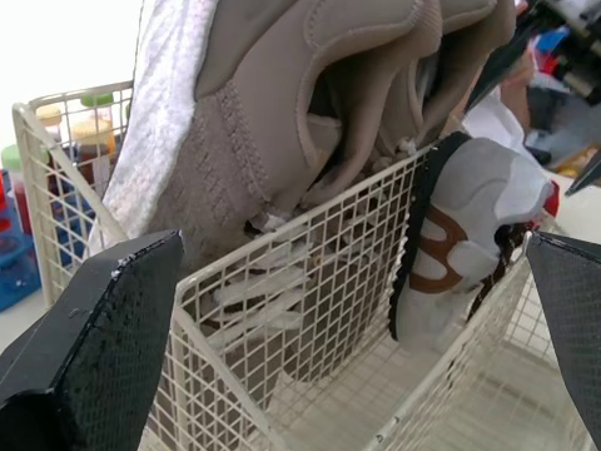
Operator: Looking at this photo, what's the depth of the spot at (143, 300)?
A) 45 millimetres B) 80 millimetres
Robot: B
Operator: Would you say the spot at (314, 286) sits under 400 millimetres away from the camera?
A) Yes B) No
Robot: A
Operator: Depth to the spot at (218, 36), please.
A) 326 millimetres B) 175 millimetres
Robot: B
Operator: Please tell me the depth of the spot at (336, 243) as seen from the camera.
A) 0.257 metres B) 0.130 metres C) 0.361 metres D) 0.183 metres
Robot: A
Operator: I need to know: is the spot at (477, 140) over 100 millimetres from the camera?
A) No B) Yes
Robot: B
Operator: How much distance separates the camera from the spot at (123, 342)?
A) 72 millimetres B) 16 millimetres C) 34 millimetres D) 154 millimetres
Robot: A
